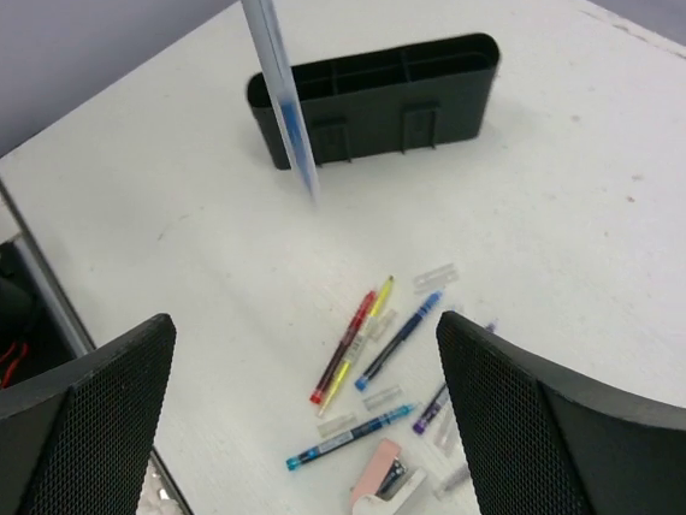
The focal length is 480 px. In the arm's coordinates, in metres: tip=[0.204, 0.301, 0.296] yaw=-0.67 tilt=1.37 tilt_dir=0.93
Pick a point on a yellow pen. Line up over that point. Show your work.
Yellow pen: pixel (353, 354)
Going straight down, the gripper lands at: (364, 432)
Error right in the image ~ -0.007 m
Error up in the image ~ 0.067 m
Image right, in the arm's axes = (cos(yaw), sin(yaw)) = (cos(-0.67), sin(-0.67)) = (0.784, -0.621)
Image up, in the arm's axes = (-sin(yaw), cos(yaw)) = (0.621, 0.784)
Move = error right * image right + error up * image up = -0.007 * (0.784, -0.621) + 0.067 * (0.621, 0.784) = (0.036, 0.057) m
Goal = tip + move = (0.204, 0.301) + (0.036, 0.057) = (0.240, 0.358) m
Distance to move = sqrt(0.036**2 + 0.057**2) = 0.067 m
Lined up already (within 0.02 m)? 0.067 >= 0.02, so no
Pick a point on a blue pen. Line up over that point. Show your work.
Blue pen: pixel (412, 324)
Going straight down, the gripper lands at: (364, 432)
Error right in the image ~ 0.048 m
Error up in the image ~ 0.091 m
Image right, in the arm's axes = (cos(yaw), sin(yaw)) = (cos(-0.67), sin(-0.67)) = (0.784, -0.621)
Image up, in the arm's axes = (-sin(yaw), cos(yaw)) = (0.621, 0.784)
Move = error right * image right + error up * image up = 0.048 * (0.784, -0.621) + 0.091 * (0.621, 0.784) = (0.094, 0.042) m
Goal = tip + move = (0.204, 0.301) + (0.094, 0.042) = (0.298, 0.343) m
Distance to move = sqrt(0.094**2 + 0.042**2) = 0.103 m
Lined up already (within 0.02 m)? 0.103 >= 0.02, so no
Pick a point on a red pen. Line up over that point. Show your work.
Red pen: pixel (368, 300)
Going straight down, the gripper lands at: (364, 432)
Error right in the image ~ 0.010 m
Error up in the image ~ 0.118 m
Image right, in the arm's axes = (cos(yaw), sin(yaw)) = (cos(-0.67), sin(-0.67)) = (0.784, -0.621)
Image up, in the arm's axes = (-sin(yaw), cos(yaw)) = (0.621, 0.784)
Move = error right * image right + error up * image up = 0.010 * (0.784, -0.621) + 0.118 * (0.621, 0.784) = (0.081, 0.086) m
Goal = tip + move = (0.204, 0.301) + (0.081, 0.086) = (0.285, 0.387) m
Distance to move = sqrt(0.081**2 + 0.086**2) = 0.118 m
Lined up already (within 0.02 m)? 0.118 >= 0.02, so no
